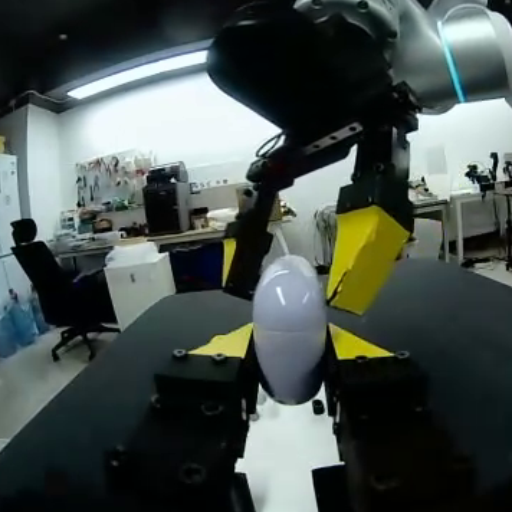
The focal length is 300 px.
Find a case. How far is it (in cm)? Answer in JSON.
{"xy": [289, 322], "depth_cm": 8.7}
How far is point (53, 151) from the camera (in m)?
2.904
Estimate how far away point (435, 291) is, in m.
0.494
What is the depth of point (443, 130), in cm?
310.8
